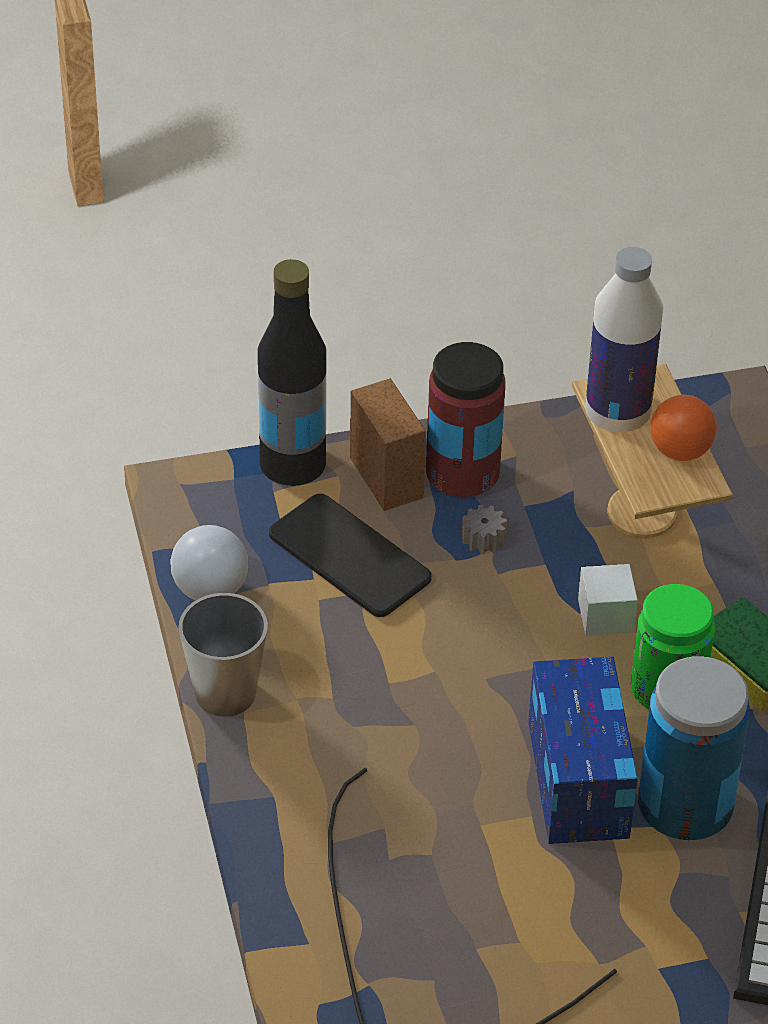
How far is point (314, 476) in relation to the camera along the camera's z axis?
8.605 feet

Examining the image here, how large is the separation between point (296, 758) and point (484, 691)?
0.173 metres

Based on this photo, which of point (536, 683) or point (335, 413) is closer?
point (536, 683)

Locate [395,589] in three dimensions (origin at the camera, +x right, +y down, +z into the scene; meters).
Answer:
(0.010, 0.067, 2.526)

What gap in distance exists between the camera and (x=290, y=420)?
8.401 ft

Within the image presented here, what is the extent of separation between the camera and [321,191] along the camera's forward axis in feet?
14.072

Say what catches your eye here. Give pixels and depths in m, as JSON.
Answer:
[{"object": "cup", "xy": [224, 651], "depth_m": 2.453}, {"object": "gear", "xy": [484, 529], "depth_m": 2.558}]

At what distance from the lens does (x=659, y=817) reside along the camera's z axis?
2341 millimetres

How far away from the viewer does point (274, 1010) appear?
2.238 meters

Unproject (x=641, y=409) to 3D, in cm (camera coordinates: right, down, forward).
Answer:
(22.2, -8.8, 252.3)

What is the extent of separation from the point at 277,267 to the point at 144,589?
1324 millimetres

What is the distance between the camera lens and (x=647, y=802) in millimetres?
2346

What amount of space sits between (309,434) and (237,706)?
281mm

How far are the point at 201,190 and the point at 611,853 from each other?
83.74 inches

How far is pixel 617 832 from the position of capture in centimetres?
234.8

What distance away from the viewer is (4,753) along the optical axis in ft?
11.673

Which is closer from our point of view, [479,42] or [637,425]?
[637,425]

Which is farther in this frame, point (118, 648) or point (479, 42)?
point (479, 42)
